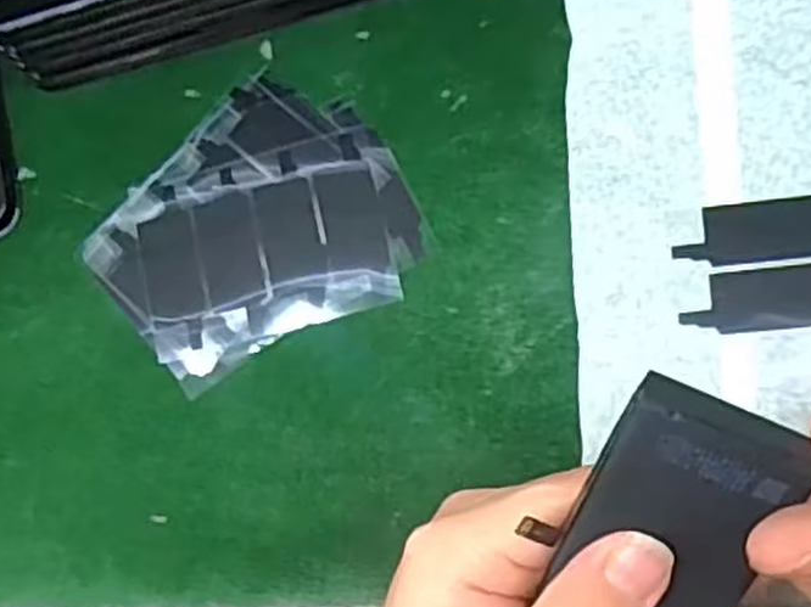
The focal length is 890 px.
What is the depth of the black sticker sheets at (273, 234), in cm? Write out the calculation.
Edges: (133, 327), (384, 142)
True span ≈ 10.3 cm
Apparent span = sqrt((384 - 133)^2 + (327 - 142)^2) = 312 px
Distance = focal length * true span / apparent span = 890 * 10.3 / 312 = 29.4 cm
